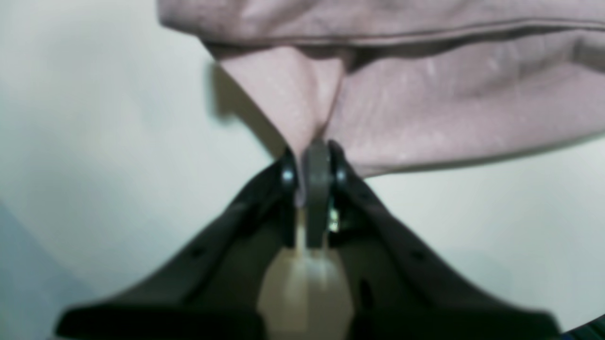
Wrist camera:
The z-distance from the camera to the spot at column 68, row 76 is 114 millimetres.
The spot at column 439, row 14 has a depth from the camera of 109 millimetres.
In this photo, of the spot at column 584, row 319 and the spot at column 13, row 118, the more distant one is the spot at column 584, row 319.
